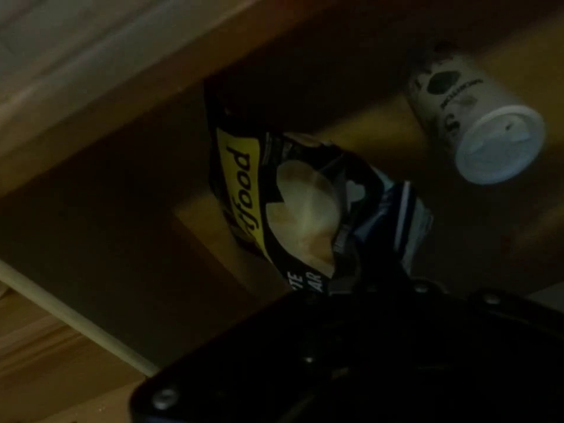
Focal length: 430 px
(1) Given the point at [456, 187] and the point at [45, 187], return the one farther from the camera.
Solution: I think the point at [456, 187].
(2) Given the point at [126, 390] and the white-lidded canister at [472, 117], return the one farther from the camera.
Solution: I think the point at [126, 390].
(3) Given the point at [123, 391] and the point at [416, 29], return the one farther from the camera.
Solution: I think the point at [123, 391].
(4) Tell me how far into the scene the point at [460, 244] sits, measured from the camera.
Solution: Approximately 14.0 inches.
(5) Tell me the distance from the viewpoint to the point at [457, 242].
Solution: I'd estimate 14.0 inches.
